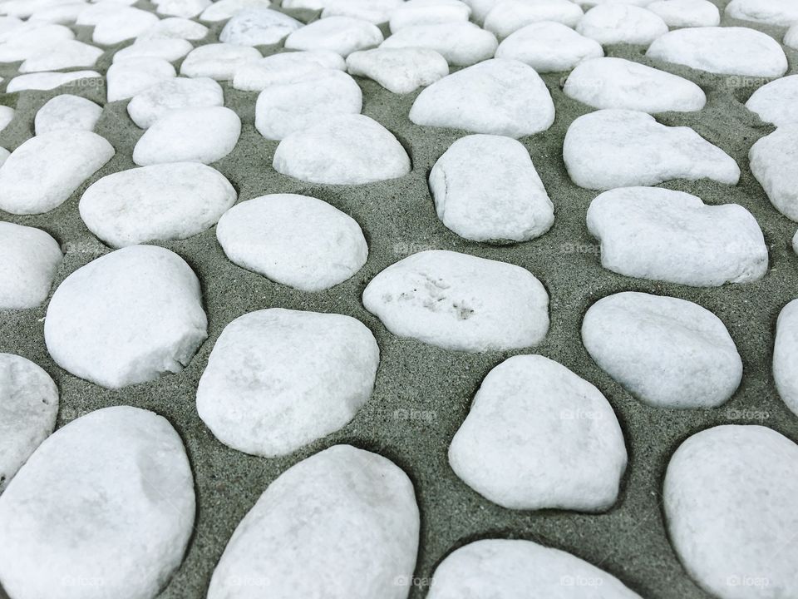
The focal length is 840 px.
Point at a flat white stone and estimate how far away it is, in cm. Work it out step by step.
Position in the image: (460, 301)
Edges: (363, 291), (548, 313)
Span in pixels = √((548 − 363)² + (313 − 291)²) = 186 px
True span ≈ 8.8 cm
Depth = focal length × true span ÷ span in pixels = 840 × 8.8 ÷ 186 = 39.7 cm
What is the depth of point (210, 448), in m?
0.36
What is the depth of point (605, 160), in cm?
47.2
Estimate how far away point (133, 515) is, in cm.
32.8
